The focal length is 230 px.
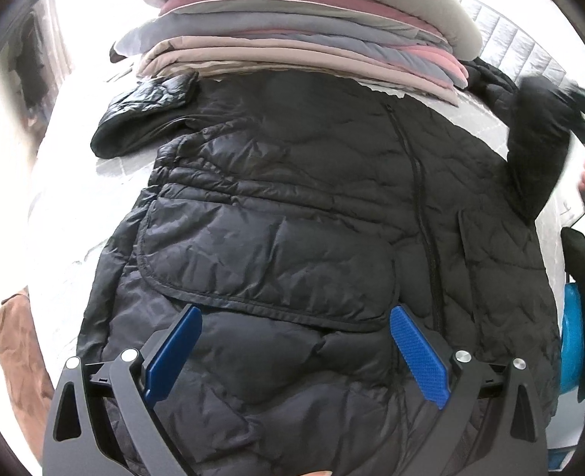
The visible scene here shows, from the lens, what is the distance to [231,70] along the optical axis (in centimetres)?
37.5

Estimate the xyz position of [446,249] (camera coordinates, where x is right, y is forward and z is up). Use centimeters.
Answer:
(16.3, 21.1, -1.2)

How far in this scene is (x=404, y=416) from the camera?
114 millimetres

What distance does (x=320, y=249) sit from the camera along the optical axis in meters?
0.165

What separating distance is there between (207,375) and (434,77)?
76.2cm

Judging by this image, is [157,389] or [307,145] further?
[307,145]

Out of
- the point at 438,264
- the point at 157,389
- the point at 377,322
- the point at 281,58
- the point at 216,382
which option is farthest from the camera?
the point at 281,58

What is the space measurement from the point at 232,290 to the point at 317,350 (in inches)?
2.63

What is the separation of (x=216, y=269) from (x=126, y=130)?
254 mm

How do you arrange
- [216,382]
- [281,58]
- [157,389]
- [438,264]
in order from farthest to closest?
[281,58] > [438,264] > [216,382] > [157,389]

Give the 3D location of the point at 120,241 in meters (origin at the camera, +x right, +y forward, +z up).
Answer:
(-0.148, 0.164, -0.002)

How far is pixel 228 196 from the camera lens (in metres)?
0.203

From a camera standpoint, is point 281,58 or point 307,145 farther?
point 281,58

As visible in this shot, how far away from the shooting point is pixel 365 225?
0.676 feet

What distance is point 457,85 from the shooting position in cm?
45.7

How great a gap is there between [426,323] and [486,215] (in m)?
0.188

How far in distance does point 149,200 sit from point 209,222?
0.074m

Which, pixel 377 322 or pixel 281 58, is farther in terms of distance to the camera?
pixel 281 58

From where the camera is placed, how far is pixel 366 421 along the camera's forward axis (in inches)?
4.30

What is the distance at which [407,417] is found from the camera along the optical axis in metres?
0.113

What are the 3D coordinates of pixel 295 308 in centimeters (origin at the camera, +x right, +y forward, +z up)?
(0.2, 14.7, -4.5)

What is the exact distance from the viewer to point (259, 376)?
0.123m

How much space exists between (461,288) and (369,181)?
0.148 meters
